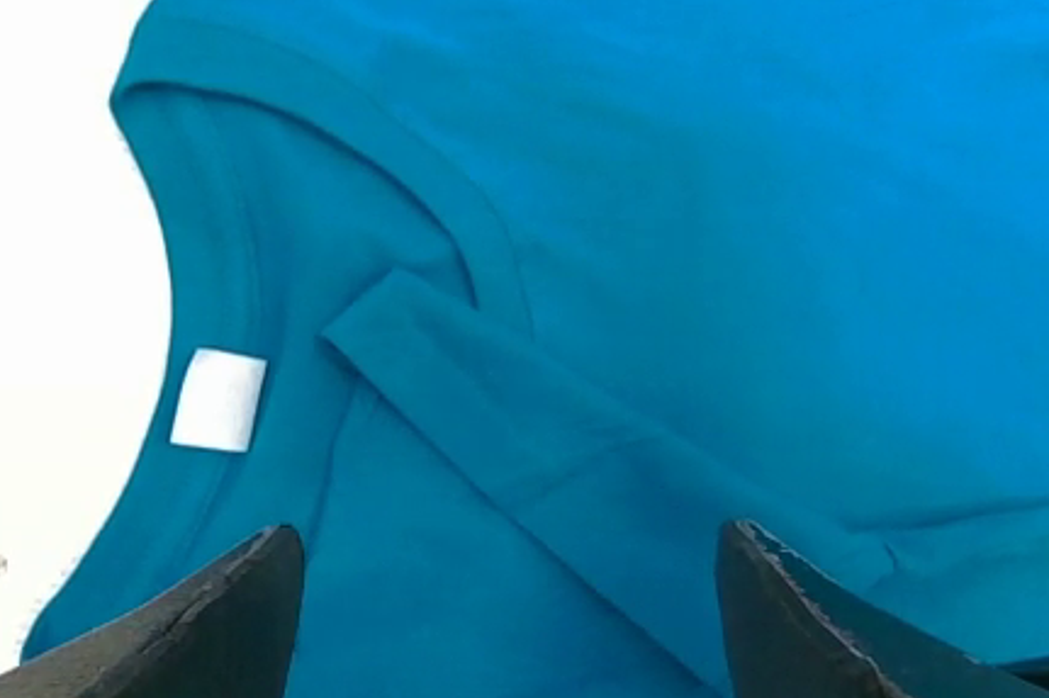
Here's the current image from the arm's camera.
Vertical direction of the white label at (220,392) from the teal-blue soft cloth t-shirt at (653,166) in the frame: down
Carrying the teal-blue soft cloth t-shirt at (653,166) to the white label means a horizontal move to the left in the frame.
